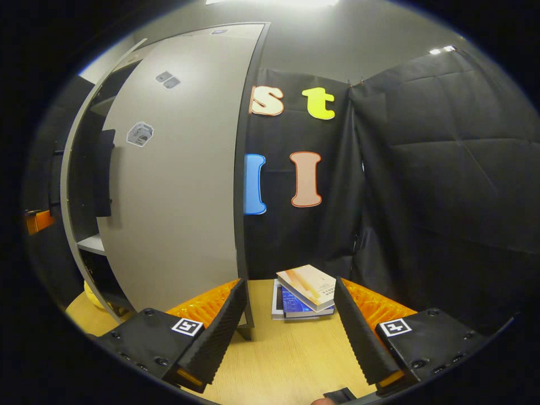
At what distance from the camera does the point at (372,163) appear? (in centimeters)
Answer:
The point at (372,163) sits about 78.9 cm away.
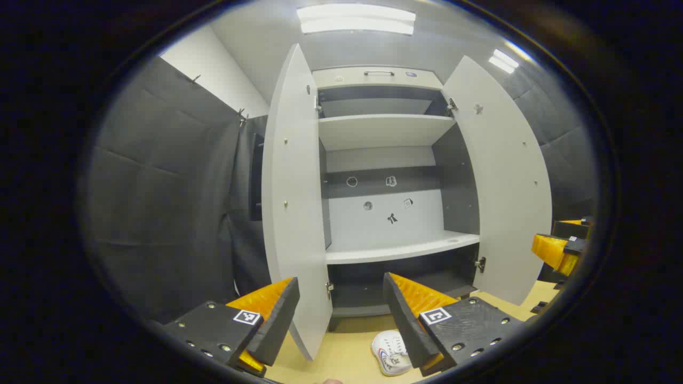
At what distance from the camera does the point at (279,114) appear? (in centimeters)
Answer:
The point at (279,114) sits about 20.6 cm away.
